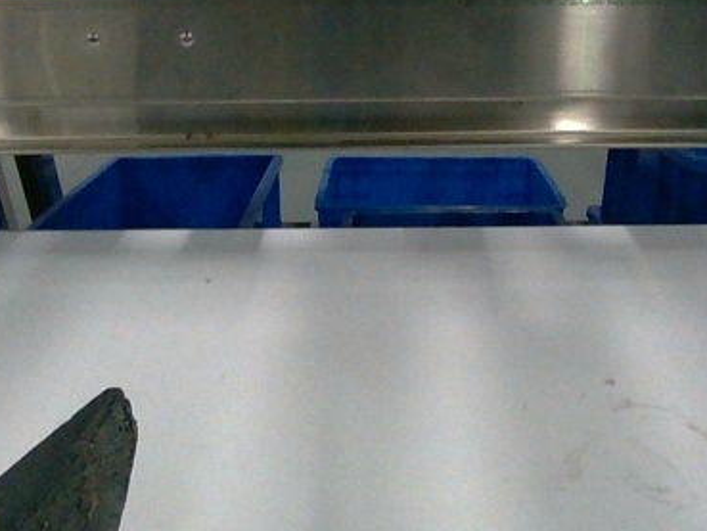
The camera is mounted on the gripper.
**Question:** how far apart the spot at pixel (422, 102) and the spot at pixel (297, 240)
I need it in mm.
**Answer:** 139 mm

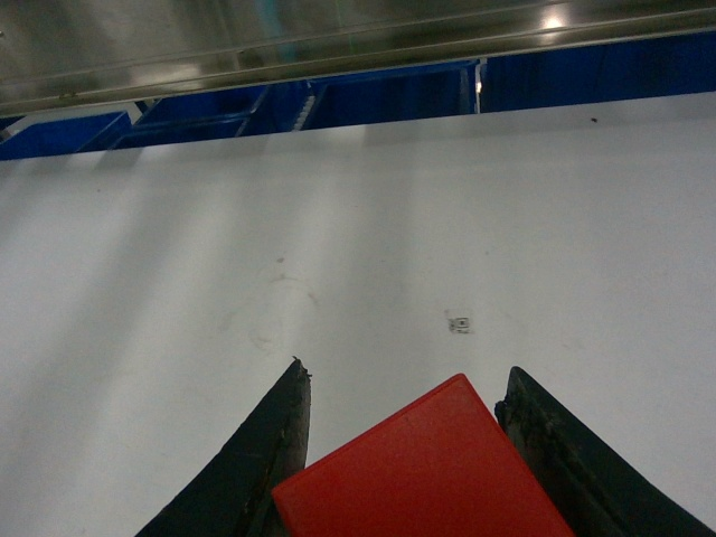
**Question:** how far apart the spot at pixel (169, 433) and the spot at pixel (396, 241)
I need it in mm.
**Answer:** 220 mm

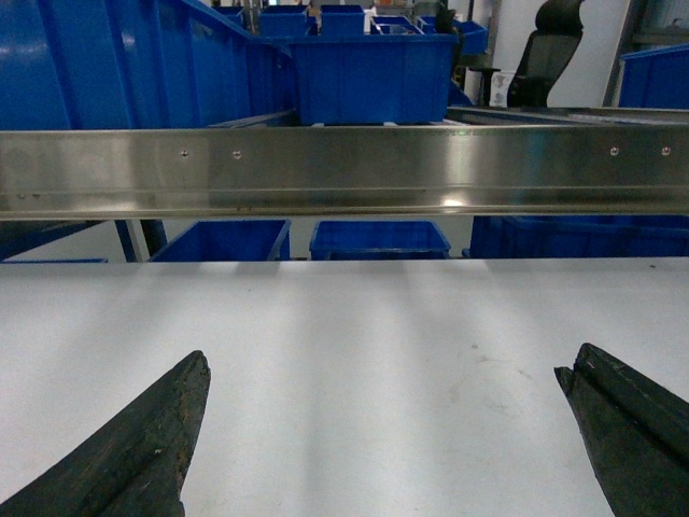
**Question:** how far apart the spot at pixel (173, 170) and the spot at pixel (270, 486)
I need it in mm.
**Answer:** 339 mm

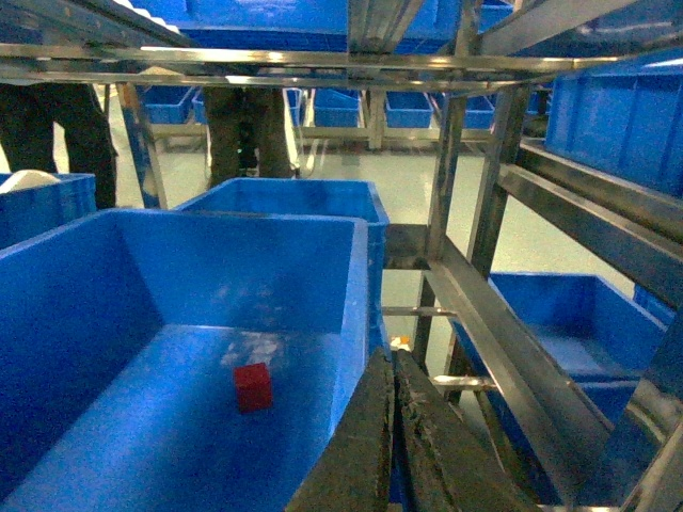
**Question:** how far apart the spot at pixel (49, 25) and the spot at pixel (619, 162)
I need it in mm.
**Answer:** 780 mm

